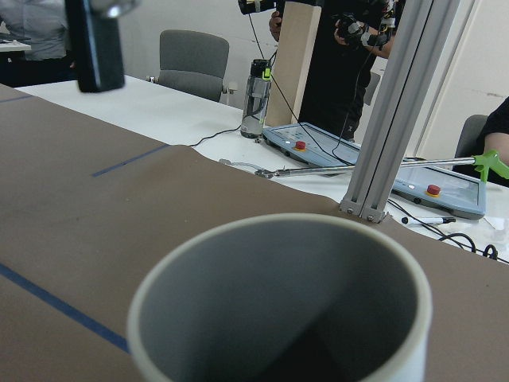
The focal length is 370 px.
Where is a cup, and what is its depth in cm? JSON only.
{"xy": [281, 296], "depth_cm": 15.0}
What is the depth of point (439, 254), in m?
0.544
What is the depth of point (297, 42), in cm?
115.5
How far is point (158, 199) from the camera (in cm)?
55.9
